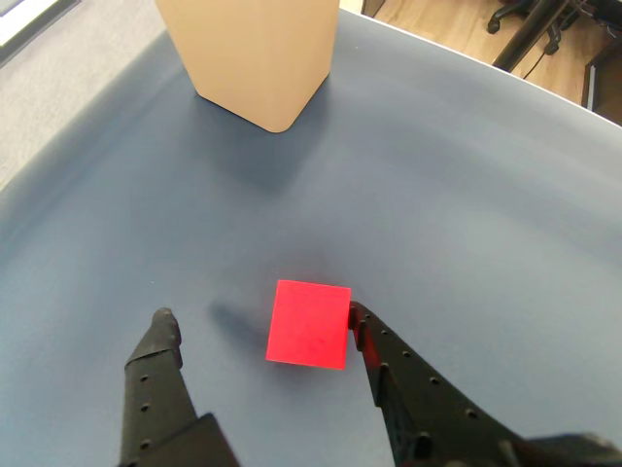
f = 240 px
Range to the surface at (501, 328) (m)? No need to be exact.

The depth is 0.15 meters.

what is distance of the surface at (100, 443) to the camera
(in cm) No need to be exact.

It's roughly 13 centimeters from the lens.

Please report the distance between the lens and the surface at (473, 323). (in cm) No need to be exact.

15 centimeters.

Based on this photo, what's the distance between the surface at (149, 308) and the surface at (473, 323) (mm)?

I get 208 millimeters.

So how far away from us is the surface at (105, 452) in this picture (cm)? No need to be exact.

About 13 centimeters from the camera.

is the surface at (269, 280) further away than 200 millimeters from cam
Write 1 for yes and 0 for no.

0

